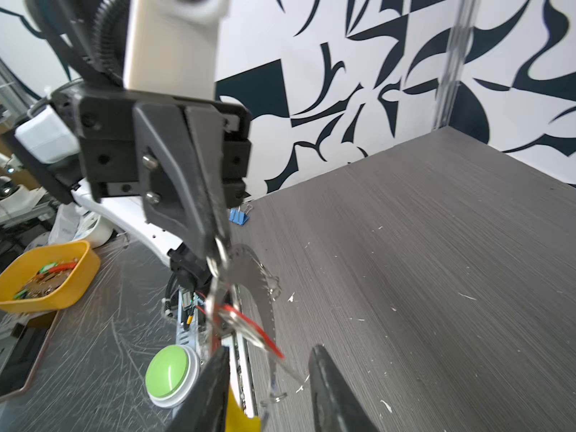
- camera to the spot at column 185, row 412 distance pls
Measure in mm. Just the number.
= 59
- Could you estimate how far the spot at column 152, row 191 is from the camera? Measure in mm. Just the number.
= 135
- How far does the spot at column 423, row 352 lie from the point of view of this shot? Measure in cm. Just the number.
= 37.3
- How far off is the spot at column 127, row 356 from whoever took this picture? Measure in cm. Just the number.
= 43.7
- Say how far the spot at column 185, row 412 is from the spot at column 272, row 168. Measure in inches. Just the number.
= 28.0
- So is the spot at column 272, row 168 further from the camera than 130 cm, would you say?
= nope
